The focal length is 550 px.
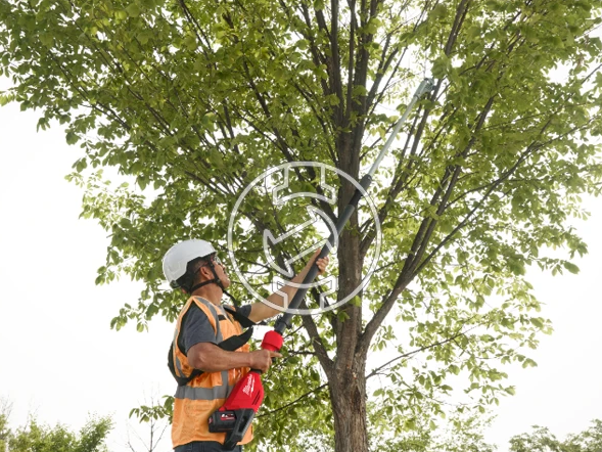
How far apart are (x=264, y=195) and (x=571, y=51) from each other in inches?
142

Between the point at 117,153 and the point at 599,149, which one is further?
the point at 599,149

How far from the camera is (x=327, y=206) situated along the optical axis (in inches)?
274

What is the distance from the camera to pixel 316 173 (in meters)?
7.00

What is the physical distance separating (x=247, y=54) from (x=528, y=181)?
148 inches

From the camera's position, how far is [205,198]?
7.27m

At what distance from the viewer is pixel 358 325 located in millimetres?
6619

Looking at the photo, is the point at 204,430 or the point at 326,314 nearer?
the point at 204,430

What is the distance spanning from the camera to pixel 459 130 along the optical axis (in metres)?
5.51

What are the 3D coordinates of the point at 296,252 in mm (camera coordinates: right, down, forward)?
(-50, 319, 6698)

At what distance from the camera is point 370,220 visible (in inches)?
306

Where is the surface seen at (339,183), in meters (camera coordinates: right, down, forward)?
(0.48, -0.52, 6.83)

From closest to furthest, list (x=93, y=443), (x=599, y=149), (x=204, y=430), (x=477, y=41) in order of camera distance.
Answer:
(x=204, y=430) < (x=477, y=41) < (x=599, y=149) < (x=93, y=443)

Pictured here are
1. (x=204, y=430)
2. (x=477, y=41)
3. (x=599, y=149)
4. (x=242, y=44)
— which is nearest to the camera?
(x=204, y=430)

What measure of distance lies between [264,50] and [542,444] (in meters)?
57.0

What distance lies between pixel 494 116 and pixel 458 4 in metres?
1.44

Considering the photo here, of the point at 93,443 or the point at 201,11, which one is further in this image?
the point at 93,443

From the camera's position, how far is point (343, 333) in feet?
21.3

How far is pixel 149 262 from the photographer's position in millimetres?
7453

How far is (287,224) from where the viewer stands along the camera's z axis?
5964 millimetres

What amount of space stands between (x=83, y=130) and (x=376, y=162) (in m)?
3.34

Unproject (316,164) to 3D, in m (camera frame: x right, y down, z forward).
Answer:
(0.16, -0.66, 5.91)

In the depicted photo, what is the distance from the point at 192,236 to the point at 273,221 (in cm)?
147
